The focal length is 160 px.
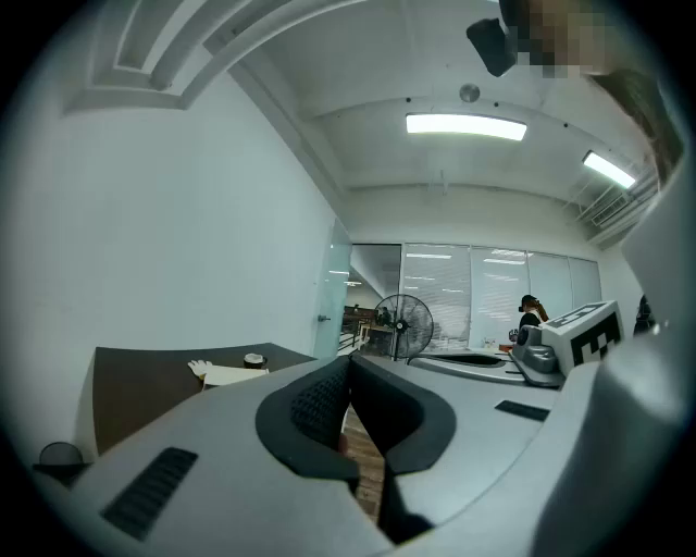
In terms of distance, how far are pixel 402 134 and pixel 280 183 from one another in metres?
2.150

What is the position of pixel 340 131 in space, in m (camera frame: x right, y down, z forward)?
(-0.156, -2.346, 2.086)

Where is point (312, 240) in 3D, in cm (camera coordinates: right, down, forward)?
(-48.3, -47.6, 202.0)

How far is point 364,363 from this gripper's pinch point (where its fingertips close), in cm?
1.1

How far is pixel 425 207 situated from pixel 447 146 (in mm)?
1244

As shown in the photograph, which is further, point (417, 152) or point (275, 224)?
point (417, 152)

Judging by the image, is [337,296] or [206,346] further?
[337,296]

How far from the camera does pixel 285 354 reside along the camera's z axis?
116.2 cm

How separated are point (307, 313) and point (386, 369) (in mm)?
2044

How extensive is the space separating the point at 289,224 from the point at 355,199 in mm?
2452

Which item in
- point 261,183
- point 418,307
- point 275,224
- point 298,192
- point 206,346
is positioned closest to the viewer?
point 206,346

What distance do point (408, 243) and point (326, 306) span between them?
1.943 meters

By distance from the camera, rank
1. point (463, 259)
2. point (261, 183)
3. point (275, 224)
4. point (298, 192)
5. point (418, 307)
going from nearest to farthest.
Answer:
point (261, 183), point (275, 224), point (298, 192), point (418, 307), point (463, 259)

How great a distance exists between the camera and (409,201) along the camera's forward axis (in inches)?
125.14

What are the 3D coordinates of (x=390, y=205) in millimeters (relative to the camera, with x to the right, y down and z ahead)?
(858, -1571, 3282)

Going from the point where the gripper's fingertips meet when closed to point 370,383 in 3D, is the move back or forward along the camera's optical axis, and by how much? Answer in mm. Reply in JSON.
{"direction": "back", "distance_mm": 22}

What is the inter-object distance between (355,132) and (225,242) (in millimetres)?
2562

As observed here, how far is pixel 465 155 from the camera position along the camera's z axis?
212.0cm

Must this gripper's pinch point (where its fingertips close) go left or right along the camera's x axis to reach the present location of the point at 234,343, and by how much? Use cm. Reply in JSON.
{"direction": "left", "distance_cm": 88.3}

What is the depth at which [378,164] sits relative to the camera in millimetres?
2794

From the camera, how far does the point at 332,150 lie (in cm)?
248.8

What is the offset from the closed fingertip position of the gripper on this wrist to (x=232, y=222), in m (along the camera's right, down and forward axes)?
(-0.842, -0.448, 0.866)

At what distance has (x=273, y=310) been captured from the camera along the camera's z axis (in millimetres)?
1444

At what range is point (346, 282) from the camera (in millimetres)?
3102

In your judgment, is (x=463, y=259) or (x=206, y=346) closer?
(x=206, y=346)

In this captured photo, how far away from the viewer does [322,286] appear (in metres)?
2.313

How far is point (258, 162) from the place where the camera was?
107.9cm
